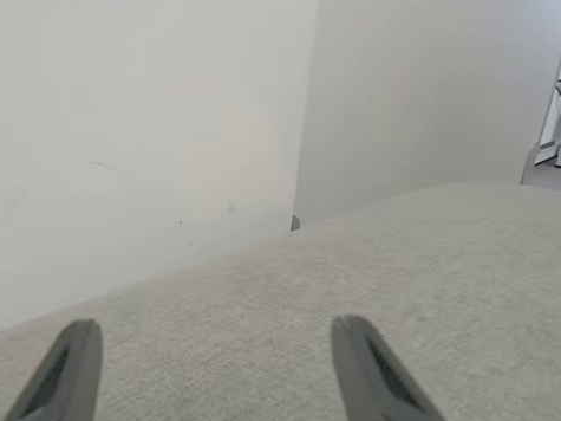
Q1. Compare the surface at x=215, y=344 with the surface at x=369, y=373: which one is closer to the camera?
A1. The surface at x=369, y=373

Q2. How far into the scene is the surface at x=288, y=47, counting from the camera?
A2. 0.59 m

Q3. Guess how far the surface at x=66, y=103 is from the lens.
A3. 0.41 m

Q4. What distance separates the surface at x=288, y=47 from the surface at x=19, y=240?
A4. 0.33 m

